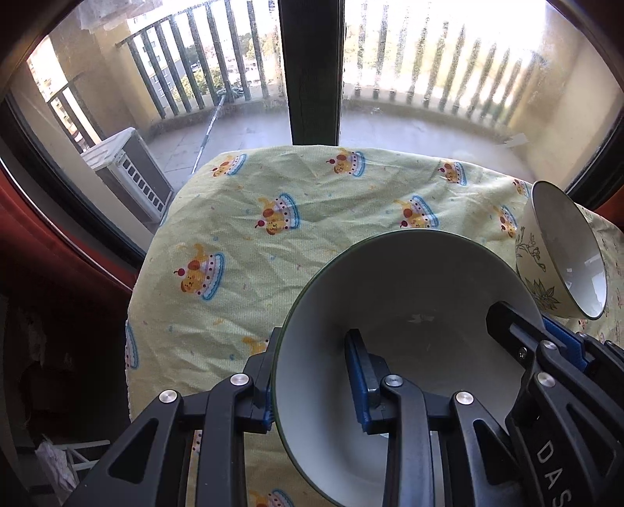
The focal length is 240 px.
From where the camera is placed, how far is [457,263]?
0.336 feet

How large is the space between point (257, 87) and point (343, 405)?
79.10 inches

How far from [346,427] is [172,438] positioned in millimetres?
73

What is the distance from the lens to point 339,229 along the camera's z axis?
0.182 m

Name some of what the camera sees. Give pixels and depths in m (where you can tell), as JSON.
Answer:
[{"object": "dark red wall", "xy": [58, 273]}, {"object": "dark frame post", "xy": [309, 70], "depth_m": 0.234}]

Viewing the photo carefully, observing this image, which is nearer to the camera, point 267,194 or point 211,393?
point 211,393

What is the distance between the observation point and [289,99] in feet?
0.916

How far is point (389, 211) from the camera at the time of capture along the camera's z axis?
0.618ft

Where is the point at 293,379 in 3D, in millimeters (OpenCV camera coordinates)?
(-8, 38, 79)

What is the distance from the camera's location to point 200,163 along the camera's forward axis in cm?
125.5

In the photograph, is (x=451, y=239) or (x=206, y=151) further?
(x=206, y=151)

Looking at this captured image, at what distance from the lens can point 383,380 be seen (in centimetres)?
7.6

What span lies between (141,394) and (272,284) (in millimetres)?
133

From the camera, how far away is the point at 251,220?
7.27 inches

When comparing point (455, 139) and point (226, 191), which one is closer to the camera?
point (226, 191)

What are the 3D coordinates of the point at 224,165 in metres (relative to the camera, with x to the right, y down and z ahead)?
(-0.089, -0.106, 0.210)

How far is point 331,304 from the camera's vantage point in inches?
3.86

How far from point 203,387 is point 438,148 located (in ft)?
5.668
